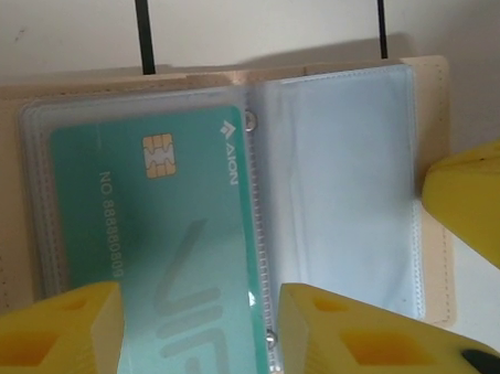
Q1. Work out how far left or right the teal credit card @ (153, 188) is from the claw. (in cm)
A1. From here, 1.2cm to the left.

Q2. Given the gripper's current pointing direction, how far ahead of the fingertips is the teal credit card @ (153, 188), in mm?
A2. Approx. 25mm.

